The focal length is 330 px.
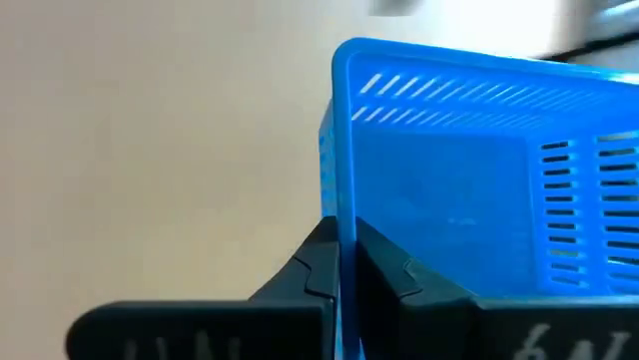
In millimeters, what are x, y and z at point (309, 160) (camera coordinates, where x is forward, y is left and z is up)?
(270, 8, 16)

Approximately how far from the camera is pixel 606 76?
0.131 meters

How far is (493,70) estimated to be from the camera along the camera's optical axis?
0.117m

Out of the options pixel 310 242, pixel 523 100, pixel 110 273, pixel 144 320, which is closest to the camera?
pixel 144 320

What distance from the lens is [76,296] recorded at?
0.654ft

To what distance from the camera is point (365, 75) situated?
11.6 cm

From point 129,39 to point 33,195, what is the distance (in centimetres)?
11.0

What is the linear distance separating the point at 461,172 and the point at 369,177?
5.6cm

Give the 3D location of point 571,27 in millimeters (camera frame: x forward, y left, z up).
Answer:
(449, -349, 211)

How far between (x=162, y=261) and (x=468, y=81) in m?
0.212

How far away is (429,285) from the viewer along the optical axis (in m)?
0.064

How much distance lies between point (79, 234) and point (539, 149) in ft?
0.927

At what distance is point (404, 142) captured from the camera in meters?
0.169

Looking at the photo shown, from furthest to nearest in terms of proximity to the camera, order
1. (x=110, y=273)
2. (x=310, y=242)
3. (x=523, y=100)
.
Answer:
(x=110, y=273), (x=523, y=100), (x=310, y=242)

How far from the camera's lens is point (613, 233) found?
171 millimetres

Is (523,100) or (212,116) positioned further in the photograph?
(212,116)

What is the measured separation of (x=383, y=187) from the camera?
0.537 feet

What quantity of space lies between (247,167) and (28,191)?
0.130 metres

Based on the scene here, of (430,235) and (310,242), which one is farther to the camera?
(430,235)

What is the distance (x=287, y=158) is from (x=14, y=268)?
0.181m

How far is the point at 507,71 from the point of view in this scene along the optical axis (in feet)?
0.390

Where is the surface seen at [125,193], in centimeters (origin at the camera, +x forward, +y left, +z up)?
(20.9, 12.5, -0.8)

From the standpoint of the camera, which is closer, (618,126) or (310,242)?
(310,242)
